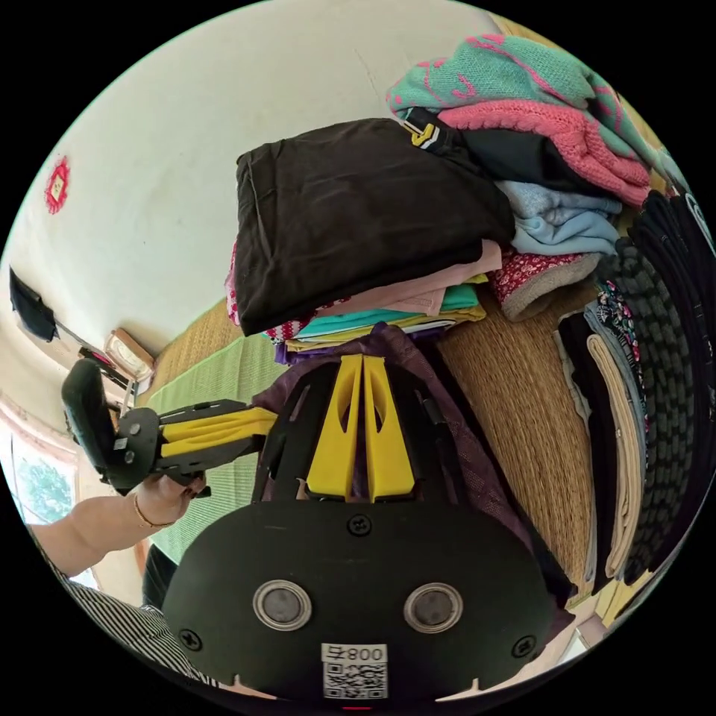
Quick sanity check: the point at 479,387 more than 50 centimetres out from the camera? (Y/N) Answer: N
At what distance from the camera does the point at 541,377 appear (centimeters)? Answer: 18.6
What's the distance between the point at 541,377 and the point at 494,374 (centimeters)? Answer: 6.0
The point at 258,292 is how far from the camera (centimeters)? Answer: 12.4
the depth at the point at 321,277 (centimeters)? Answer: 12.6
How much distance lies between the point at 338,435 and the point at 371,192, point to point (centimeters)? Answer: 17.2
